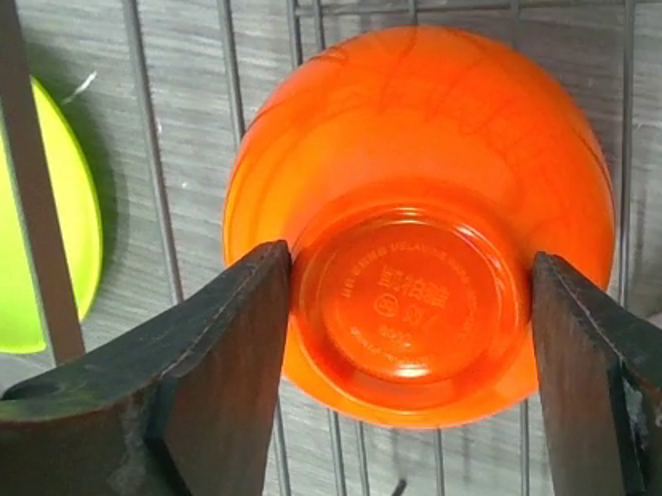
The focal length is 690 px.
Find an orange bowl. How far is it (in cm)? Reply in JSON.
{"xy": [421, 168], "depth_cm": 14.6}
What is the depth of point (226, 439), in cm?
9.8
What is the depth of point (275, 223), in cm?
15.5
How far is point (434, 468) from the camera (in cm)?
27.5
